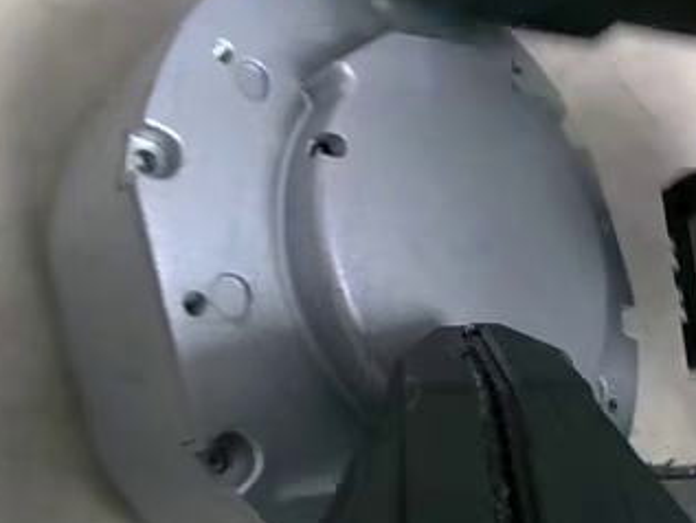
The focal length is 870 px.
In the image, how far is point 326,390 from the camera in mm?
103

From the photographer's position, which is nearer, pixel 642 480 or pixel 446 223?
pixel 642 480

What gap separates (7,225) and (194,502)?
0.05 m

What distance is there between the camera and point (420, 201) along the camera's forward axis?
0.386ft

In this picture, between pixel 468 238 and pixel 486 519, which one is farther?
pixel 468 238

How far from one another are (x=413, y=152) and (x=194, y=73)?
0.03 metres

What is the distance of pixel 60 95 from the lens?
12.8 centimetres

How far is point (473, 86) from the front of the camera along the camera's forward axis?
0.437 feet

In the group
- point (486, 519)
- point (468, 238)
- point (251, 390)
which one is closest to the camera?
point (486, 519)

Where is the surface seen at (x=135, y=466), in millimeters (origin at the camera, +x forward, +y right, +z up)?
(107, -26, -26)

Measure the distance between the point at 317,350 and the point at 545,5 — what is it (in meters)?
0.07

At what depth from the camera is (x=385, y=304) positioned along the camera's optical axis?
0.352 feet

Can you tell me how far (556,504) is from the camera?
0.209 ft

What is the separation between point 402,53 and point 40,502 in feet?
0.25

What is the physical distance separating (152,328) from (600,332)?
77 millimetres

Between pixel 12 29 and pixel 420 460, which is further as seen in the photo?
pixel 12 29

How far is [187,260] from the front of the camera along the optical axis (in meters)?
0.10

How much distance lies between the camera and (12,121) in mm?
122

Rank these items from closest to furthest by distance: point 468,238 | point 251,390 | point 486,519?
point 486,519
point 251,390
point 468,238

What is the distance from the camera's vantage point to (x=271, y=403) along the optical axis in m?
0.10

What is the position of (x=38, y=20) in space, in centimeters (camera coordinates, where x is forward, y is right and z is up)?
(13.0, -4.6, 3.6)

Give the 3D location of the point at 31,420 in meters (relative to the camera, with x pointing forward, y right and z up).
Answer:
(0.112, -0.041, -0.021)

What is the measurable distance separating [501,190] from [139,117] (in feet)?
0.19
